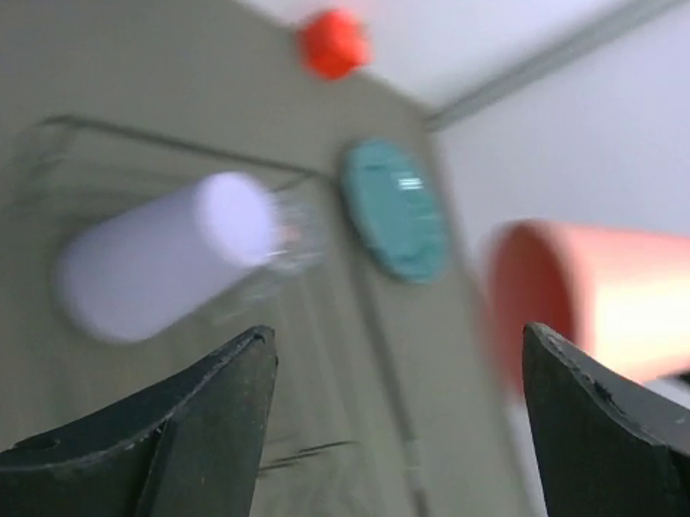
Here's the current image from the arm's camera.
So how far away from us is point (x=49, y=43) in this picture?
0.485 metres.
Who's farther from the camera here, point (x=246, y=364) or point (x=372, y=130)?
Point (x=372, y=130).
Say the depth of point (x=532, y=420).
0.130 metres.
